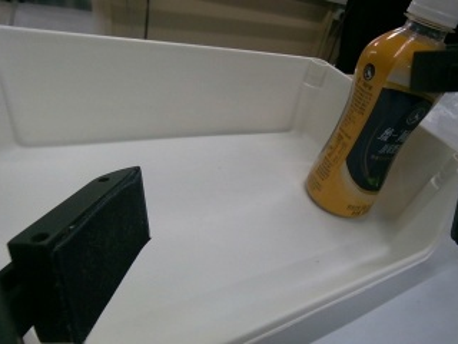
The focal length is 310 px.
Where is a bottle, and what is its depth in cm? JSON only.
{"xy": [387, 109], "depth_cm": 20.5}
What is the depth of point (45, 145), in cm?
23.4
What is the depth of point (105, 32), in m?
1.335
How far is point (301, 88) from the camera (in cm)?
33.0
